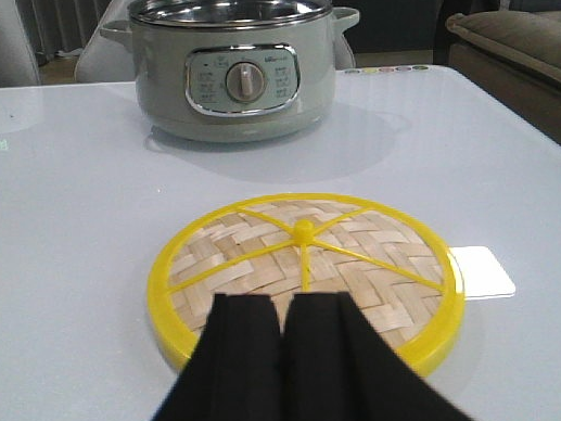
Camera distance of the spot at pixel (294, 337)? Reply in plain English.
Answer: 0.100 meters, roughly.
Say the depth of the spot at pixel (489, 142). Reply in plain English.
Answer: Roughly 0.615 meters from the viewpoint.
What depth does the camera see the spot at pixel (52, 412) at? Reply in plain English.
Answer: 0.309 meters from the camera.
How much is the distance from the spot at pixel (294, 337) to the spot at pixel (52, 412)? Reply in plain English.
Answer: About 0.263 meters apart.
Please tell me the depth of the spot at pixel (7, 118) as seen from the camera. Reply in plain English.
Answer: It's about 0.714 meters away.
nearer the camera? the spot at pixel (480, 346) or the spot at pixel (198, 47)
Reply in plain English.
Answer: Going with the spot at pixel (480, 346).
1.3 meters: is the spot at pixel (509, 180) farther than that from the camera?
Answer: nope
